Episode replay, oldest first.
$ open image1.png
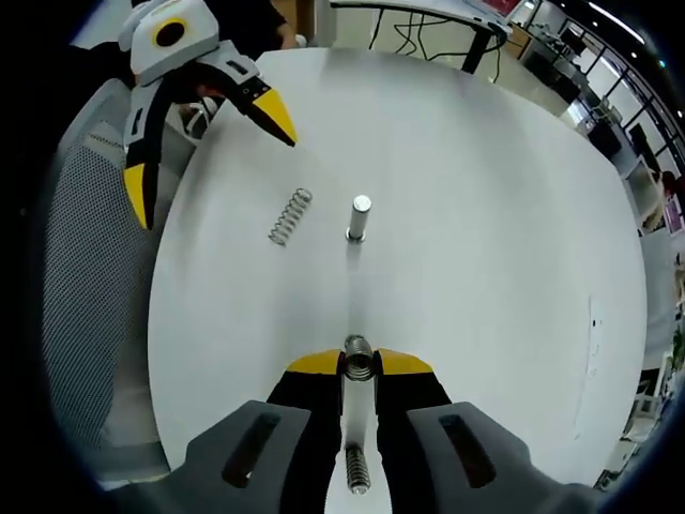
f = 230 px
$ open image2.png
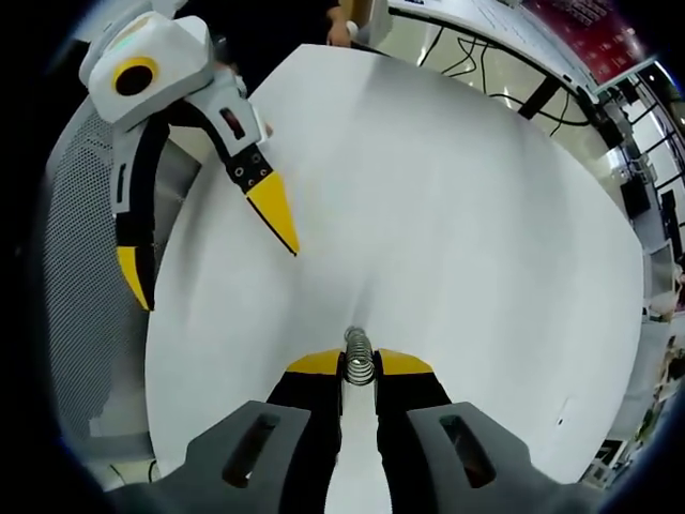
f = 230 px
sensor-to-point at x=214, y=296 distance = 6.8 inches
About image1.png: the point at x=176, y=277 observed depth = 6.7 inches
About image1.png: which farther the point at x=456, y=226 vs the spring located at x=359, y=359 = The point at x=456, y=226
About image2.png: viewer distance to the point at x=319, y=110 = 8.7 inches
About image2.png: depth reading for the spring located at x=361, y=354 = 4.2 inches
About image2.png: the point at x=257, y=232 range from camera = 7.4 inches
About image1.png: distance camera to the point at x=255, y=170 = 8.2 inches
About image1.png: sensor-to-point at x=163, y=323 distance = 6.1 inches
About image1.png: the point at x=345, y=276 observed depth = 7.1 inches
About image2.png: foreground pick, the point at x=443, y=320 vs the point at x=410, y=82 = The point at x=443, y=320
